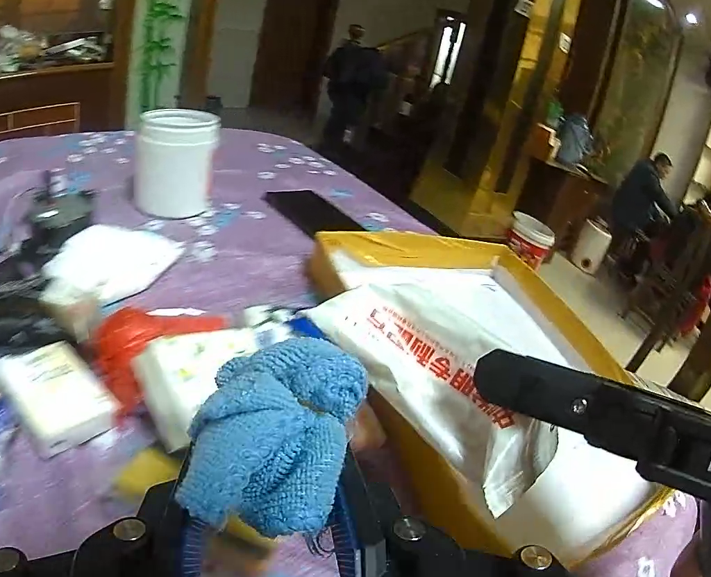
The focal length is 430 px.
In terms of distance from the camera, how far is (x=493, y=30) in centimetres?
189.6

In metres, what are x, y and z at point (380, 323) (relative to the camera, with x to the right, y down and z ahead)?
(0.009, 0.013, 0.158)

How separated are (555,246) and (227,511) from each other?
343.4 cm

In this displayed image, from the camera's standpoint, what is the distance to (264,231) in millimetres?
454

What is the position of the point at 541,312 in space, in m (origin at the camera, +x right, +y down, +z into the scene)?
(0.201, 0.020, 0.429)

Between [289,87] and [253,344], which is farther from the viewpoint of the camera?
[289,87]

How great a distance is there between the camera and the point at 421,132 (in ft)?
10.371

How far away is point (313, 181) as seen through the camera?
2.051 feet

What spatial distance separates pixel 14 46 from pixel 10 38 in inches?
1.39

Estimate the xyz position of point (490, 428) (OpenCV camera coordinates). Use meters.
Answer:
(0.046, 0.044, 0.130)

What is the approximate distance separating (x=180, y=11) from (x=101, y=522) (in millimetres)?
1488

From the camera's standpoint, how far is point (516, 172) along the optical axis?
230.7 cm

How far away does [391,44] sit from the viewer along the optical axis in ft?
10.326

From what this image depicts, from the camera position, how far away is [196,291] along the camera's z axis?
1.065 ft

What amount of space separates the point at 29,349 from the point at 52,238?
0.342 feet

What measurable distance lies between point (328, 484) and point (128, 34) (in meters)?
1.352

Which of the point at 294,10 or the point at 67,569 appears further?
the point at 294,10

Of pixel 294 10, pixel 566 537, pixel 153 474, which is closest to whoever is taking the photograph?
pixel 153 474

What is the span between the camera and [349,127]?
3446 millimetres

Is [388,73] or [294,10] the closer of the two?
[388,73]

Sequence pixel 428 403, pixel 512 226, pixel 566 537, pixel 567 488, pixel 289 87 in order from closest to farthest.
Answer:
pixel 428 403 → pixel 566 537 → pixel 567 488 → pixel 512 226 → pixel 289 87

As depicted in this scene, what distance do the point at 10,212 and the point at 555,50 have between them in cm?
244.8

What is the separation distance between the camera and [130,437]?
0.201 m
